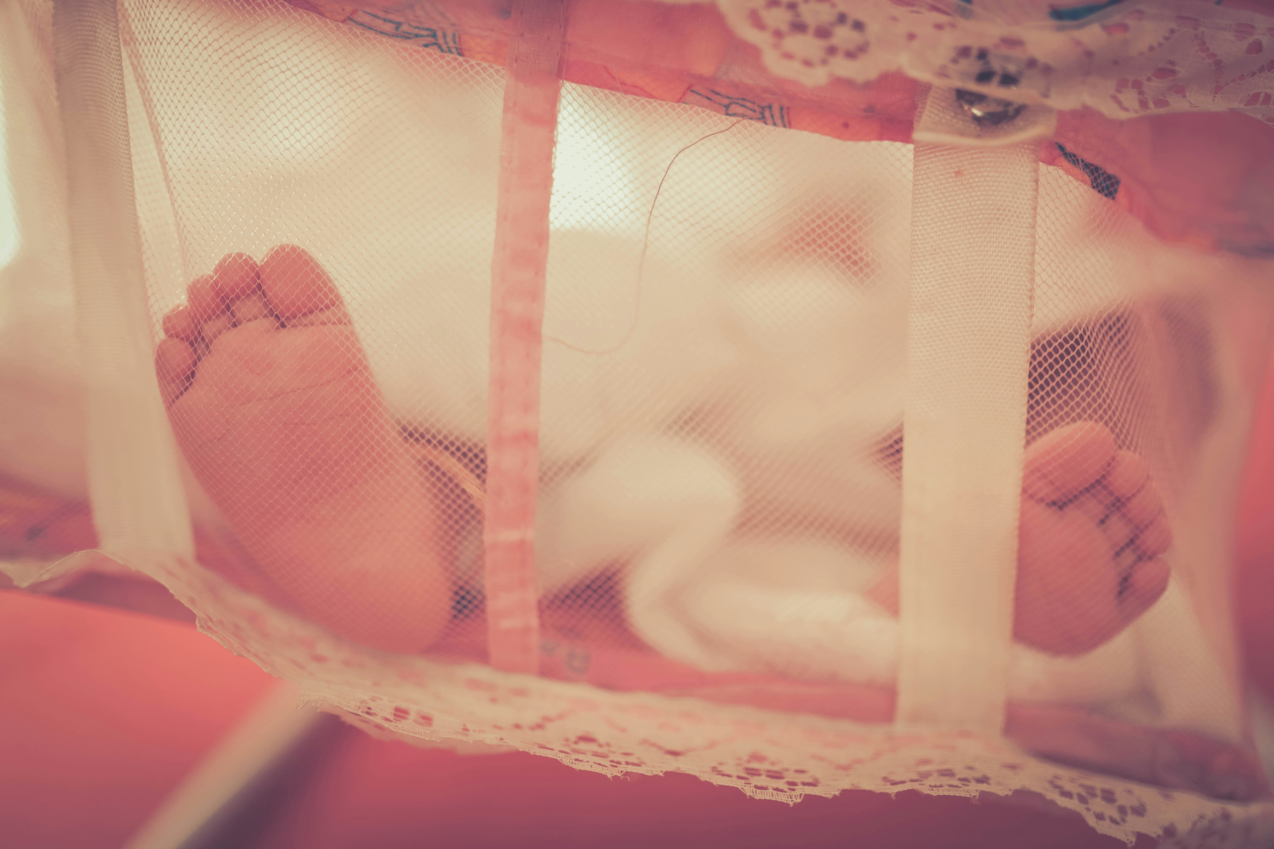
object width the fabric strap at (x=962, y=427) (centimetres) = 2.2
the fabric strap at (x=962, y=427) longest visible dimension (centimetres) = 11.5
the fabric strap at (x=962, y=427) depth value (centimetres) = 14.0
